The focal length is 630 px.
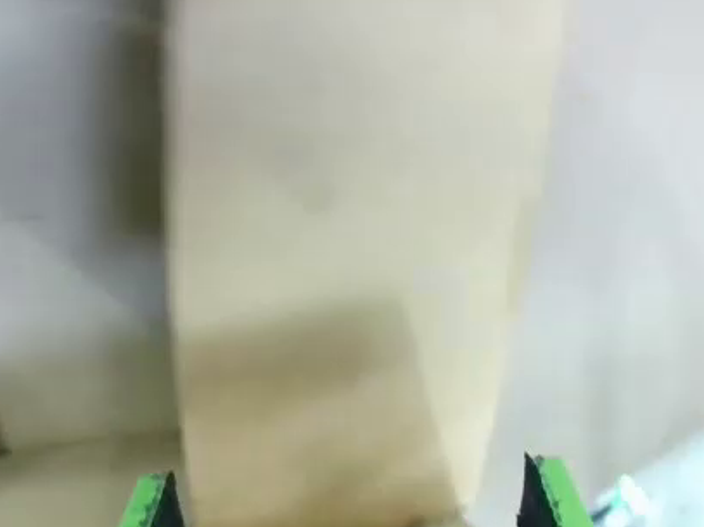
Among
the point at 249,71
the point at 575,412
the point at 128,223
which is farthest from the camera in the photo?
the point at 575,412

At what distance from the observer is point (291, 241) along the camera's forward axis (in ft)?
0.591

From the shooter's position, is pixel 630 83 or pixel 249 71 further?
pixel 630 83

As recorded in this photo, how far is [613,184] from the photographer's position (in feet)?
1.120

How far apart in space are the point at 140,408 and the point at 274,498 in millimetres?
116

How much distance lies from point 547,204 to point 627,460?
0.249 metres

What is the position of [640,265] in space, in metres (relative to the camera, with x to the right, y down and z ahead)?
(0.183, -0.002, 0.372)

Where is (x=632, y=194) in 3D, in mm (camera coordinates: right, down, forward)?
(166, -44, 349)

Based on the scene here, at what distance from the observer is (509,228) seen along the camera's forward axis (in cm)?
20.4

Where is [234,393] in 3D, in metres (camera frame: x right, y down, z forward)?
(-0.037, 0.040, 0.192)

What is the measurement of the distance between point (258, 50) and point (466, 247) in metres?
0.090

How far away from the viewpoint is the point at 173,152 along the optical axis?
161mm

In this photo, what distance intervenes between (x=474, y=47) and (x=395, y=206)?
0.176 feet

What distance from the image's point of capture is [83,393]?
0.284 m

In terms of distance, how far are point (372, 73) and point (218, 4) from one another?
0.152ft

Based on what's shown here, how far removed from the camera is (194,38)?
0.151 m

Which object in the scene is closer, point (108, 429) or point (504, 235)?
point (504, 235)

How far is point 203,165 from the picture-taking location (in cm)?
16.4

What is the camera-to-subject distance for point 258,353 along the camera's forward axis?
0.190 m

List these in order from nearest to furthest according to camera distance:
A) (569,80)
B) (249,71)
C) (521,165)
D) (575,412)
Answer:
(249,71) < (521,165) < (569,80) < (575,412)

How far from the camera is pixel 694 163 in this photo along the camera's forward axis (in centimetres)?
35.8

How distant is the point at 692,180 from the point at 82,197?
0.351m

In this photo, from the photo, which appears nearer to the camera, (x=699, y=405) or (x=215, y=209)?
(x=215, y=209)
